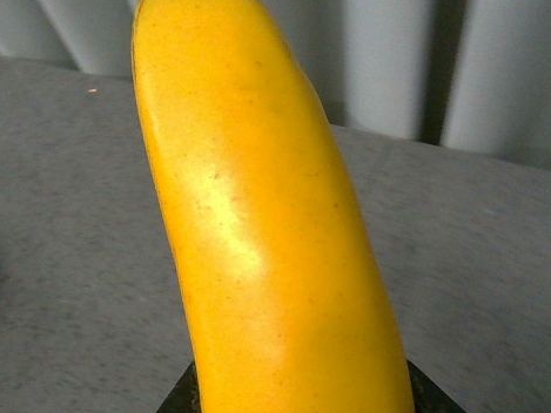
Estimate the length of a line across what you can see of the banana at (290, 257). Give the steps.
Actual span ≈ 3.2 cm
Edge pixels: (178, 276), (369, 244)
Span in pixels = √((369 - 178)² + (276 - 244)²) = 194 px
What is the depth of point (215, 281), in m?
0.074
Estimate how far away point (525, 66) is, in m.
0.278
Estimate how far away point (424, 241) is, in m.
0.301
